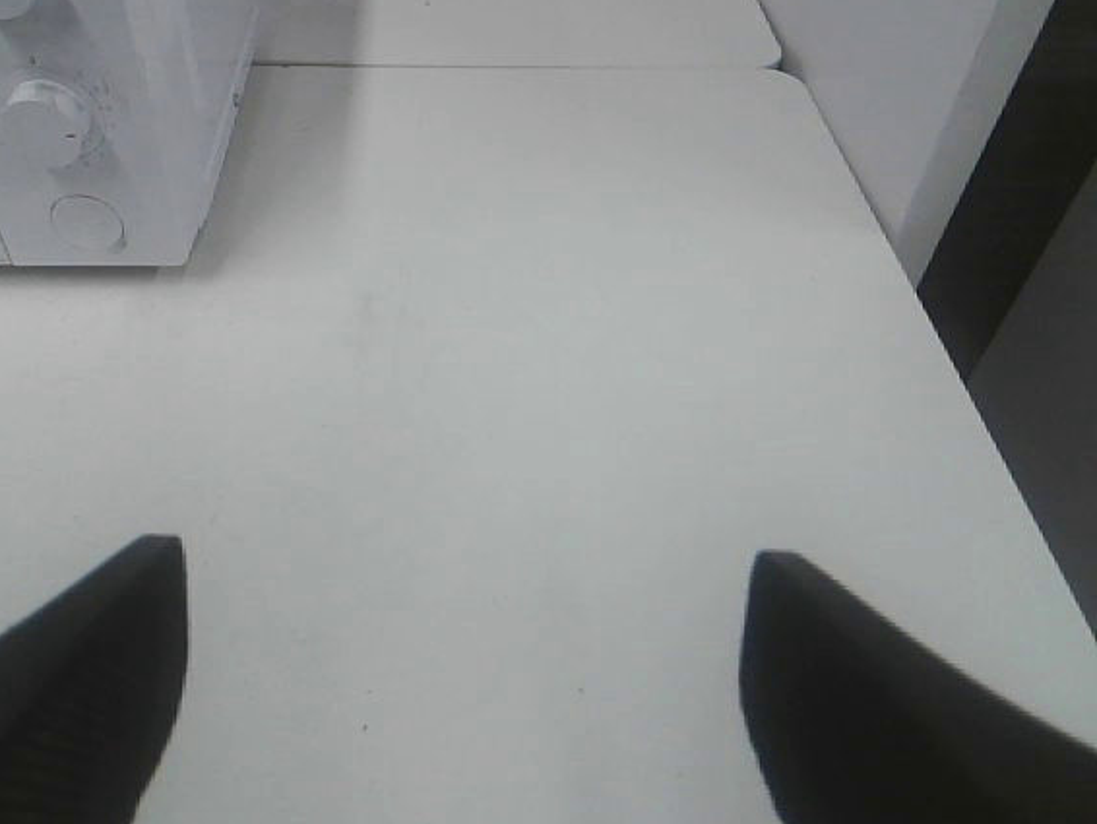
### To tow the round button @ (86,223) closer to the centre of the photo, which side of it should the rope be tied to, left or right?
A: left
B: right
B

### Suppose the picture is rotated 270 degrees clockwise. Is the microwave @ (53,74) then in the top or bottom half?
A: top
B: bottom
B

